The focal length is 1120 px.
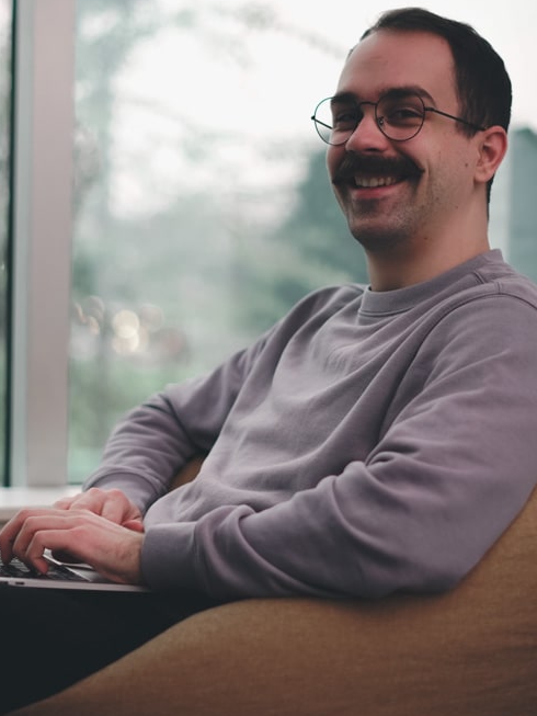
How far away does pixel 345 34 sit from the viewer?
2666 millimetres

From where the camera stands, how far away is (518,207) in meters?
2.82

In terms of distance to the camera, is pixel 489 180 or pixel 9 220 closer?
pixel 489 180

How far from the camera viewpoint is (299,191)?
2.68 meters

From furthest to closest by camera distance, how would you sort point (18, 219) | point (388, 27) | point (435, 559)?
point (18, 219) → point (388, 27) → point (435, 559)

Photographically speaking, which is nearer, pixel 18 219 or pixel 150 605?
pixel 150 605

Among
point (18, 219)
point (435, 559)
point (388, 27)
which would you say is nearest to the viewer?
point (435, 559)

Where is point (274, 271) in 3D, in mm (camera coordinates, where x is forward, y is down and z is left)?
(2685, -207, -14)

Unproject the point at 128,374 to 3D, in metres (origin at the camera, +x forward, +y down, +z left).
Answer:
(2.62, 0.04, 0.33)

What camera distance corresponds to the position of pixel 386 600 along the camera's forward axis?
1.23 meters

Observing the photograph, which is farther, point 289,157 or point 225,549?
point 289,157

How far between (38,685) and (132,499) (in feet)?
1.94

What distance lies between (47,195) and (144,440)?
2.53ft

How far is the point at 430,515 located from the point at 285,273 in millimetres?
1545

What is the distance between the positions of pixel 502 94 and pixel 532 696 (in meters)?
0.86

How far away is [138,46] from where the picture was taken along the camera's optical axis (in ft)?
8.38

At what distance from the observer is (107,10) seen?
2.53m

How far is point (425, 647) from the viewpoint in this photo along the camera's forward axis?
1210 millimetres

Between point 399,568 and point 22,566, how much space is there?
512 millimetres

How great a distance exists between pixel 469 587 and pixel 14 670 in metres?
0.49

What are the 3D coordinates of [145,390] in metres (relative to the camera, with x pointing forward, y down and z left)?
(2.63, 0.08, 0.29)

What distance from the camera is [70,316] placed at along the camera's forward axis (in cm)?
253

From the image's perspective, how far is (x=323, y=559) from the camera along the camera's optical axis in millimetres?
1225
